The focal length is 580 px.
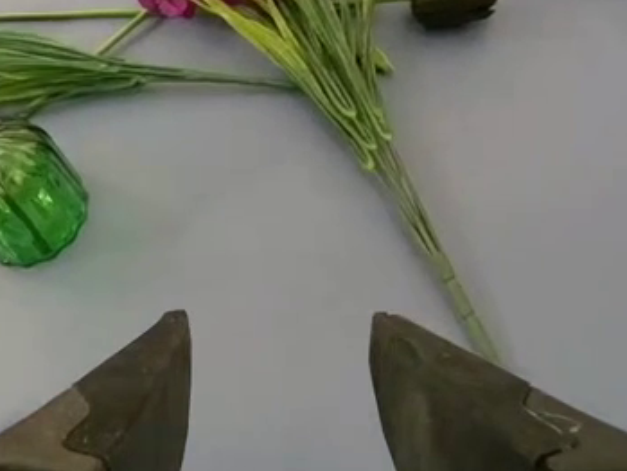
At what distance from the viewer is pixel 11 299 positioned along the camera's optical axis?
0.901 feet

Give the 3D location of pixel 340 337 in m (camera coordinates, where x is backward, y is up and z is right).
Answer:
(-0.261, -0.045, 0.011)

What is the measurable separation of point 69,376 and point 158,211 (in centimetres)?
9.2

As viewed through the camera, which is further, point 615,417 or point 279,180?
point 279,180

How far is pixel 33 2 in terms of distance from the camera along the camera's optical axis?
368mm

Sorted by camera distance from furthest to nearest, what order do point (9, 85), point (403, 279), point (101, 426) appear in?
point (9, 85) > point (403, 279) > point (101, 426)

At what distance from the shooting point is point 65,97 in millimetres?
329

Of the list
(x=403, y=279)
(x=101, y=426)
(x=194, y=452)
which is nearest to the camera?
(x=101, y=426)

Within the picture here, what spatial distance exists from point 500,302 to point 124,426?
0.745 ft

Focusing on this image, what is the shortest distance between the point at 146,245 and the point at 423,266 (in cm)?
13.4

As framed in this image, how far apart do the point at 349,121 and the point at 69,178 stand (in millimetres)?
143

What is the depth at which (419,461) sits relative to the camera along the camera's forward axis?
88 millimetres

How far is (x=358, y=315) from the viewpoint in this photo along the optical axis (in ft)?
0.870

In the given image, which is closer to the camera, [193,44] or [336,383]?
[336,383]

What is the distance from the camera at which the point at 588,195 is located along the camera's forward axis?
287 mm

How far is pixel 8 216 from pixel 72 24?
0.165 metres

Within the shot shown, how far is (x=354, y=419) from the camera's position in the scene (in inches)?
9.68

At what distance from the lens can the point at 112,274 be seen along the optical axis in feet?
0.915

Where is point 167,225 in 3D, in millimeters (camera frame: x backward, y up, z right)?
(-289, 5, -74)

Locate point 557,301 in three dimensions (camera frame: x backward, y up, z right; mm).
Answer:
(-265, -28, 103)

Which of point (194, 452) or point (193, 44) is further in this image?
point (193, 44)

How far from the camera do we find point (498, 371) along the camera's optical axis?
0.274 feet

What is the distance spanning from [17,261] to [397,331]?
240 millimetres
